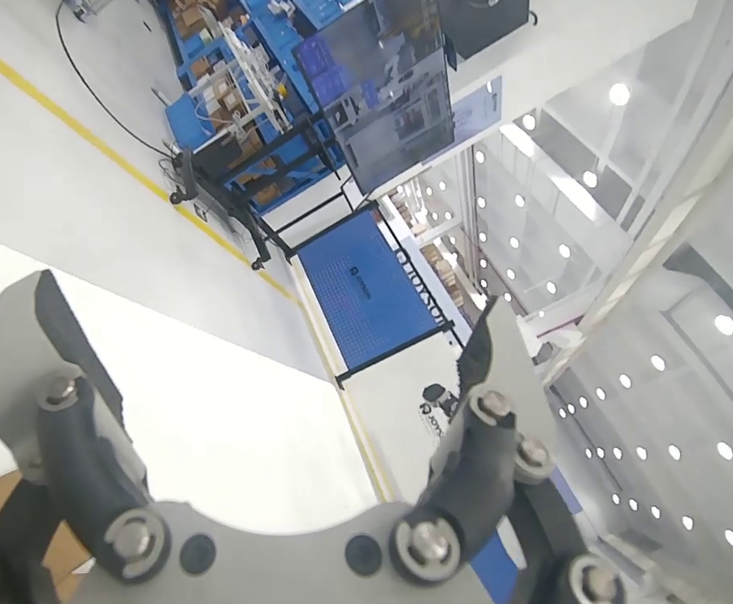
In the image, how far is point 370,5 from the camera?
6.392 ft

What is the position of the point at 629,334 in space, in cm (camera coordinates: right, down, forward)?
(346.7, 42.8, 581.7)

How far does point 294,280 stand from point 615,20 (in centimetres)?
365.1

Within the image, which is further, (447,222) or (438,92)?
(447,222)

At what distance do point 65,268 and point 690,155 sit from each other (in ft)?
17.31

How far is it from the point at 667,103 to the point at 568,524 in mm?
5387

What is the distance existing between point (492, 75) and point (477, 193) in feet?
9.89

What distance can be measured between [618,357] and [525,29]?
4.59m

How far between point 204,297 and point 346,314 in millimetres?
2121

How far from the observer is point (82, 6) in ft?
6.71

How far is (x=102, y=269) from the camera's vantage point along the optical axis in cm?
128.6

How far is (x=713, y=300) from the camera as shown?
4645mm

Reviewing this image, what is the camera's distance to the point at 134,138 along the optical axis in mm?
2060

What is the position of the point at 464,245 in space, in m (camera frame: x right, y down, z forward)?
(1.545, -0.911, 6.601)

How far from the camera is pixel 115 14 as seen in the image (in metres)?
2.76

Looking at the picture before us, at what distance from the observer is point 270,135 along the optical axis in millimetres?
2815

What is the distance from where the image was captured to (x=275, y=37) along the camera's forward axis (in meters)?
3.38

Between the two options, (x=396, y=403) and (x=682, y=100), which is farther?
(x=682, y=100)

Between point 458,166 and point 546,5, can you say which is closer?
point 546,5

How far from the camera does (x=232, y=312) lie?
7.358 feet

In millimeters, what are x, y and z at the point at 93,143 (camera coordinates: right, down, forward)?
(-1287, -759, 1587)

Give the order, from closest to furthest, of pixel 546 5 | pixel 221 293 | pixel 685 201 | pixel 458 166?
pixel 221 293 < pixel 546 5 < pixel 685 201 < pixel 458 166

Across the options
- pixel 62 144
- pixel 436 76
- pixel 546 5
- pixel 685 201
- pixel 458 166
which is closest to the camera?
pixel 62 144
